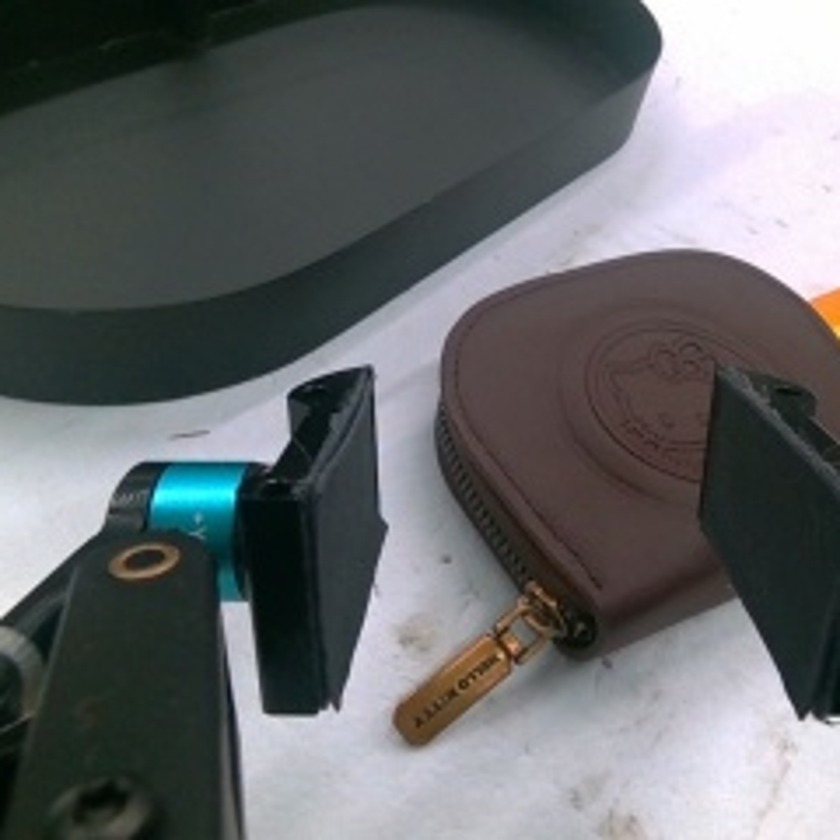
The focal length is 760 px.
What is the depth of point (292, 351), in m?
0.190
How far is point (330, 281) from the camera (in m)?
0.184
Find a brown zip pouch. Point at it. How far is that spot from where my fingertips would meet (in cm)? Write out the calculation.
Where the fingertips would meet: pixel (540, 470), depth: about 11.4 cm
Brown zip pouch: pixel (582, 358), depth: about 17.5 cm
Ahead = object depth - fingertip depth = 17.5 - 11.4 = 6.1 cm
Right of the fingertips: about 1.5 cm
Down from the fingertips: about -2.2 cm
Total distance = sqrt(ahead^2 + right^2 + down^2) = sqrt(6.1^2 + 1.5^2 + (-2.2)^2) = 6.7 cm
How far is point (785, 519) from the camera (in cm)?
8.6
